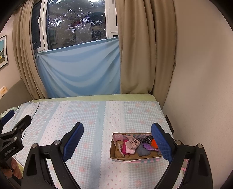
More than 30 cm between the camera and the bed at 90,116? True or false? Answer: True
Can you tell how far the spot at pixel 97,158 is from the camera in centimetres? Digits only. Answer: 45.6
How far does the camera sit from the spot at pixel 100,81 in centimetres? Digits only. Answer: 106.5
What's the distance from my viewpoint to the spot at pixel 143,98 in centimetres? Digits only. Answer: 89.1
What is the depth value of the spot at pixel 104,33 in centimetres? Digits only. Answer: 76.7
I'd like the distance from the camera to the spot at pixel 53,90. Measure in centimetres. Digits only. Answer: 109.4
